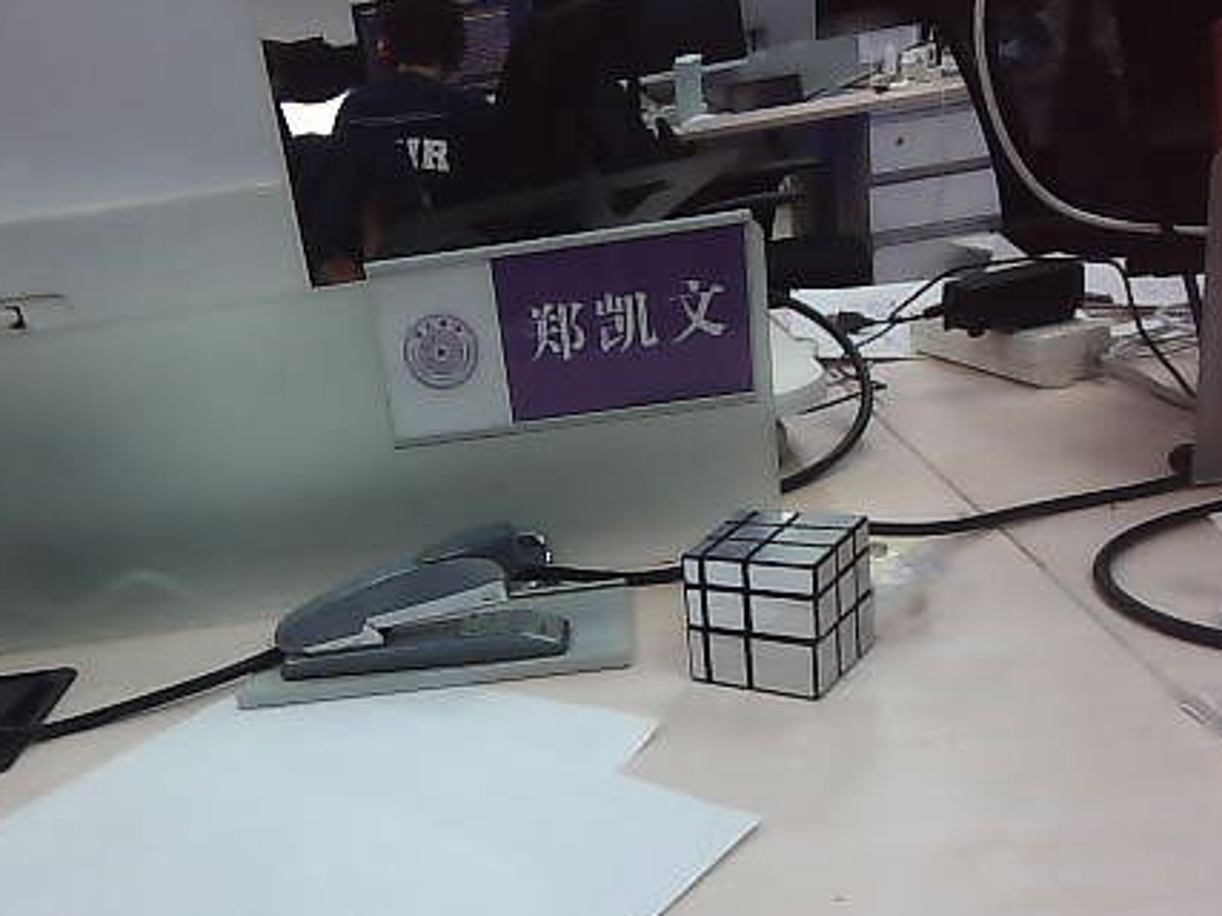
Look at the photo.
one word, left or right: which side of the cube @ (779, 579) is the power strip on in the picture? right
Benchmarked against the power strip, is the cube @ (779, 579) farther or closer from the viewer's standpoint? closer
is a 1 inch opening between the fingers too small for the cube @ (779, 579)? yes
